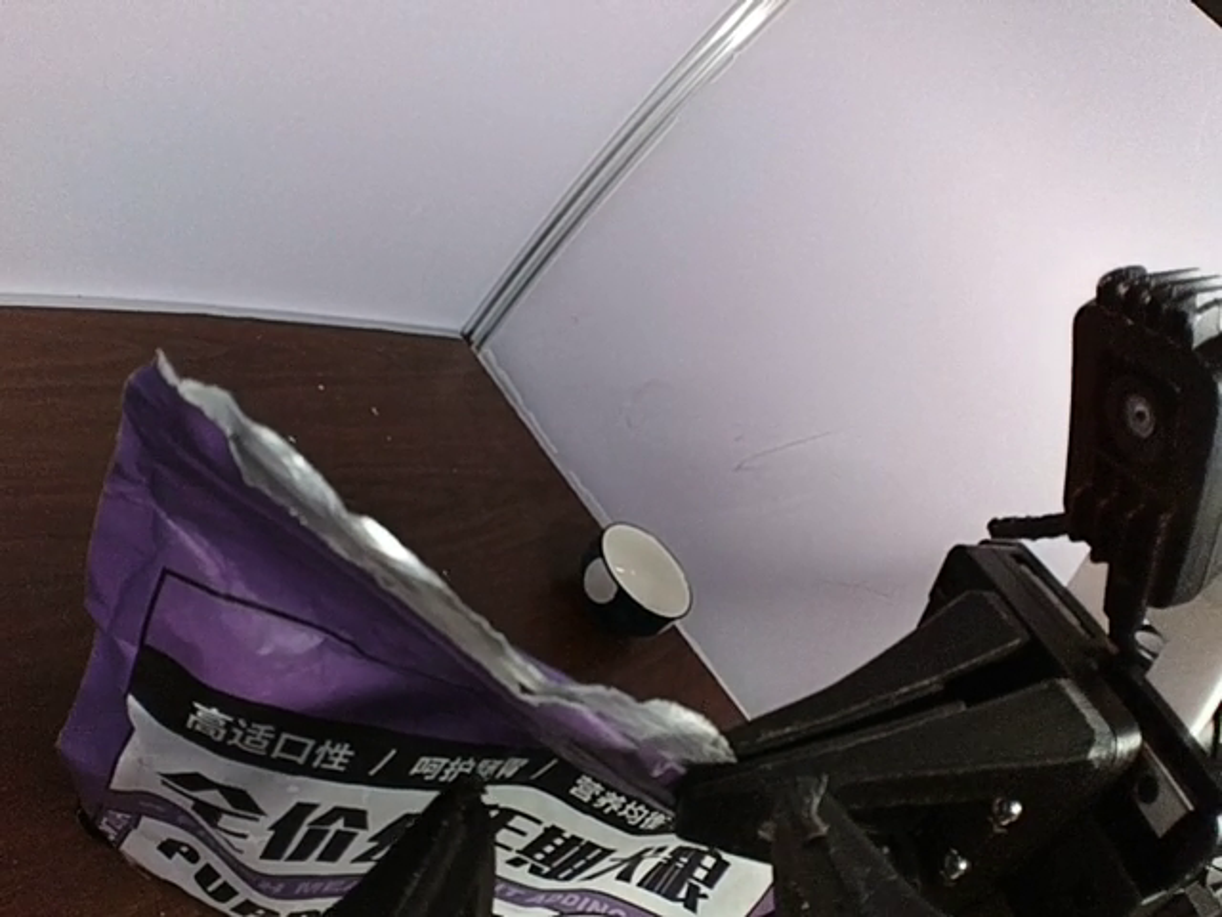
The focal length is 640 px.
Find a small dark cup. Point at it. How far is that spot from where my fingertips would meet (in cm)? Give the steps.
Where the fingertips would meet: pixel (634, 810), depth ≈ 9.3 cm
Small dark cup: pixel (638, 591), depth ≈ 57.9 cm
Ahead = object depth - fingertip depth = 57.9 - 9.3 = 48.6 cm
Right of the fingertips ≈ 0.9 cm
Down from the fingertips ≈ 5.0 cm
Total distance = √(ahead² + right² + down²) = √(48.6² + 0.9² + 5.0²) = 48.9 cm
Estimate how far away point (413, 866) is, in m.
0.065
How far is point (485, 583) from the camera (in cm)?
53.9
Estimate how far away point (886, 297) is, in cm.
61.5
